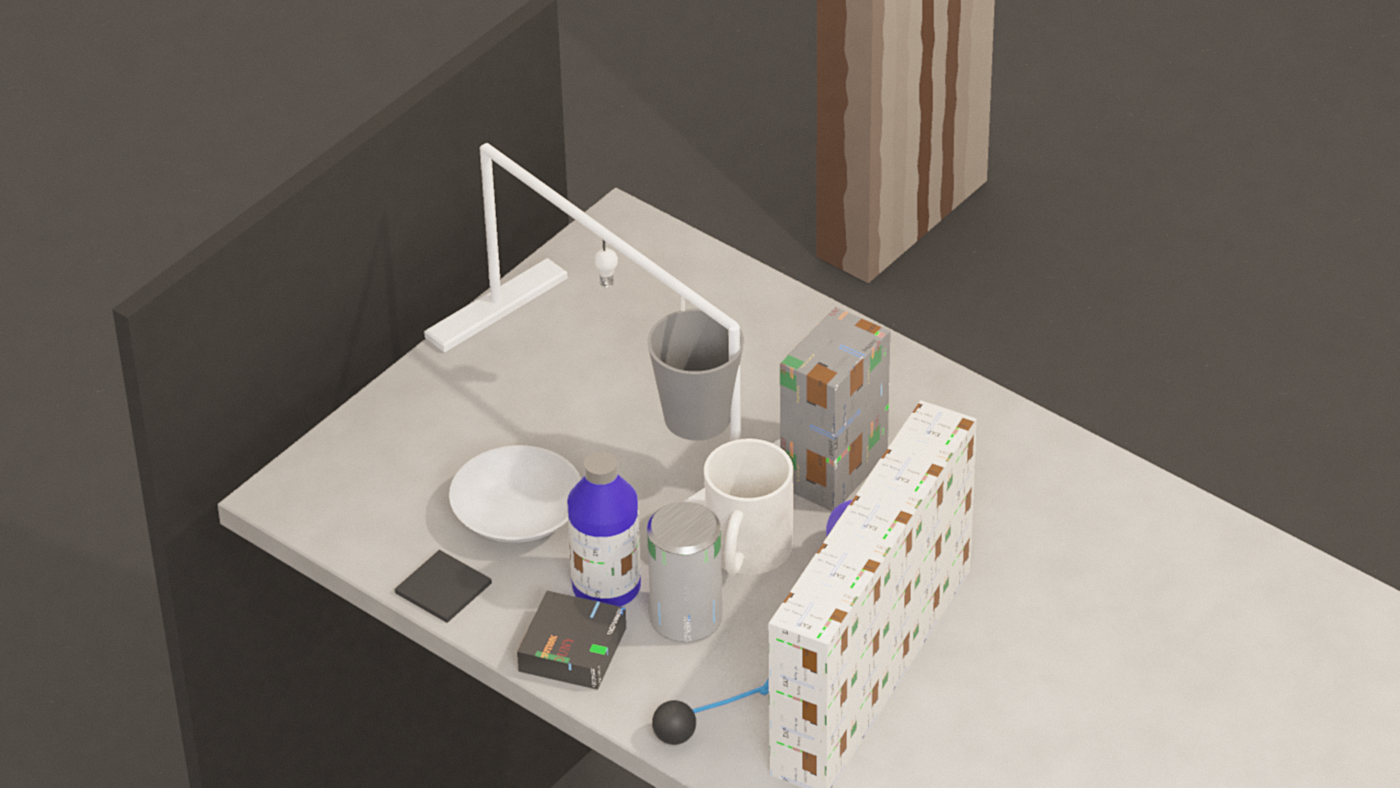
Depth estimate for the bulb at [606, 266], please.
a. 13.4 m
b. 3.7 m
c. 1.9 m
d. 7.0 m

b. 3.7 m

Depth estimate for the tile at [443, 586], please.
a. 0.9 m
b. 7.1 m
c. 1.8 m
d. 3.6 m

d. 3.6 m

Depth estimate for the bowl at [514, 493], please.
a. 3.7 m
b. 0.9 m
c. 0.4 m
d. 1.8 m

a. 3.7 m

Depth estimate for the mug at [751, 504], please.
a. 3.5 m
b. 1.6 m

a. 3.5 m

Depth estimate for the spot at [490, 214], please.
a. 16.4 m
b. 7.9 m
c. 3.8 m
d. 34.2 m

c. 3.8 m

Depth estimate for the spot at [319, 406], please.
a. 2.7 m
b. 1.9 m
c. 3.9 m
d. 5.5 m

c. 3.9 m

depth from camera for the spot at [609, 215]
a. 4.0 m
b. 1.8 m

a. 4.0 m

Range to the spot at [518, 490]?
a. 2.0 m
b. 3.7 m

b. 3.7 m

